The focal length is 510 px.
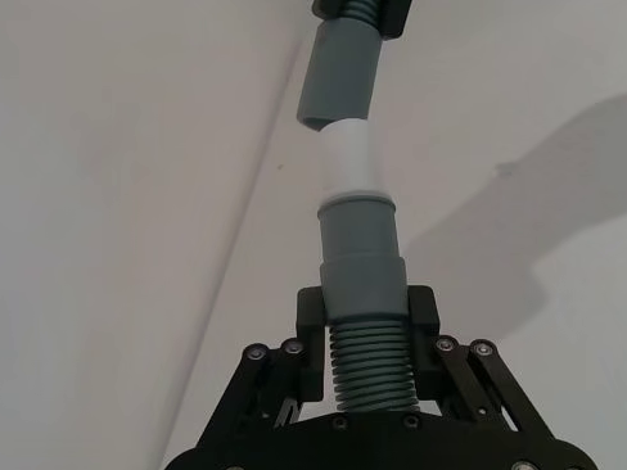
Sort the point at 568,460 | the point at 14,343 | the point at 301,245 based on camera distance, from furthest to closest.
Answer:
the point at 301,245, the point at 14,343, the point at 568,460

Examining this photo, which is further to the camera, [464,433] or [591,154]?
[591,154]

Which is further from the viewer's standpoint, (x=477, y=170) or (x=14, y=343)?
(x=477, y=170)

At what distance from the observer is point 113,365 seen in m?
0.406

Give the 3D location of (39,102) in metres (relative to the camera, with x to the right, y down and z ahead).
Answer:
(-0.208, -0.101, 0.399)

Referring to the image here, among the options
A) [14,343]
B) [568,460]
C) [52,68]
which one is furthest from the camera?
[52,68]

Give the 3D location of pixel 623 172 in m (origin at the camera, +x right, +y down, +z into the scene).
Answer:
(0.217, -0.044, 0.337)

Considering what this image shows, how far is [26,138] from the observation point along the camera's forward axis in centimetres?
38.4

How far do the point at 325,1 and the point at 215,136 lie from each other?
403 millimetres

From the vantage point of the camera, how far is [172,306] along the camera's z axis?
470 mm

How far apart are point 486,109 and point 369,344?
36.5cm

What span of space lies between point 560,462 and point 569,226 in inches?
10.43

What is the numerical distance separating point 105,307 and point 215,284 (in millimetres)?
127

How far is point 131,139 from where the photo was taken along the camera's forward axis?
47.0 centimetres

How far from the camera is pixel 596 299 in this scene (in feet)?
0.976

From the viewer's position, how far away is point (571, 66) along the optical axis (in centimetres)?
42.4

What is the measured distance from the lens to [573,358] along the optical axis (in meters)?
0.285

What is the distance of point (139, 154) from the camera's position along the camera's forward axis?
47.3 centimetres

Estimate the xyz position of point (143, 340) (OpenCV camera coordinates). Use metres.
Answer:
(-0.142, 0.089, 0.434)

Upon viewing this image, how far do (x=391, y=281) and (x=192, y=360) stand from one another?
354 millimetres

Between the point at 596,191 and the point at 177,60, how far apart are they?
0.422 metres

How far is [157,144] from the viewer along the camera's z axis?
1.628 ft

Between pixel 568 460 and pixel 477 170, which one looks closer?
pixel 568 460
